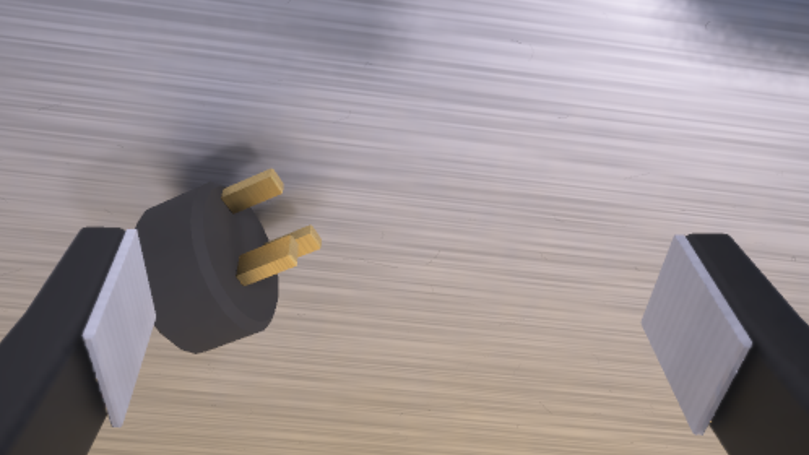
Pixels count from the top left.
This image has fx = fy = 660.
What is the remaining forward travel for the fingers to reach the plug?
3.9 cm

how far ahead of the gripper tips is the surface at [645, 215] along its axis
7.5 cm

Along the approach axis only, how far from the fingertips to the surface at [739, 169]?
7.6 cm

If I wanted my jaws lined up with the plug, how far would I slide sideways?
left by 4.1 cm

